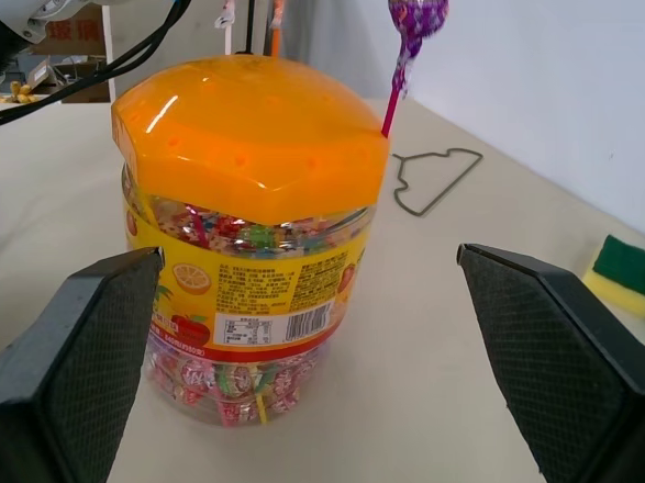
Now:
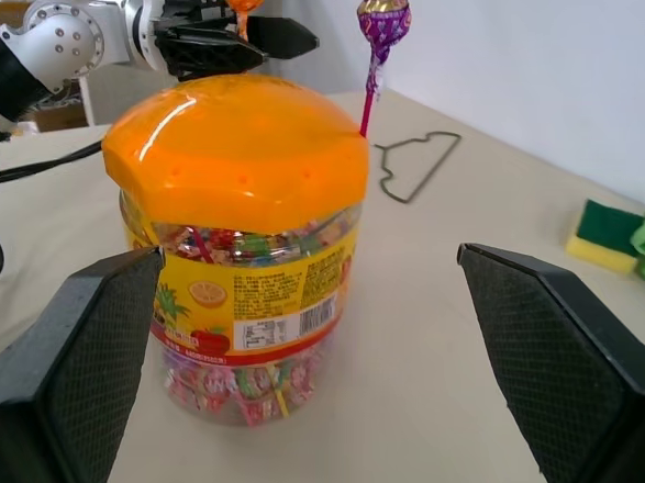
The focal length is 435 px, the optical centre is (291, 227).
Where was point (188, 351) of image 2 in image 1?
[167, 336]
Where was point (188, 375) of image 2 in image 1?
[167, 362]
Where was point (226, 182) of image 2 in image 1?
[224, 161]
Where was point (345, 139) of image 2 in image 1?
[362, 136]
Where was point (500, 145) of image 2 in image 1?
[522, 169]
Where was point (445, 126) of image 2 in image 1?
[467, 144]
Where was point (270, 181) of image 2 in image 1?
[272, 165]
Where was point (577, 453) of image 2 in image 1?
on the gripper
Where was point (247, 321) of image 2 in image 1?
[230, 314]
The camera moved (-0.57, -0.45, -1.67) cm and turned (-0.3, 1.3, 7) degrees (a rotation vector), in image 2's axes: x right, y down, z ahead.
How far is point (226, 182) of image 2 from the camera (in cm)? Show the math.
In image 1: (224, 161)
Lens distortion: small
With the camera's turn undone = (224, 161) rotated by (0.3, -1.3, -7) degrees = (206, 168)
Shift in x = 206 - 226 = -20 px
Pixels from centre = 206 - 291 = -85 px
Depth = (focal length * move right - pixels from centre * move ahead) / shift = (435 * (-0.57) - (-85) * (-1.67)) / (-20) = (-247.95 - 141.95) / (-20) = -389.9 / (-20) = 19.5 cm
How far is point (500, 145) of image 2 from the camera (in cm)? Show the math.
In image 1: (522, 169)
Lens distortion: small
With the camera's turn undone = (522, 169) rotated by (0.3, -1.3, -7) degrees = (501, 141)
Shift in y = 141 - 145 = -4 px, too small to triangulate
Depth ≈ 73.6 cm
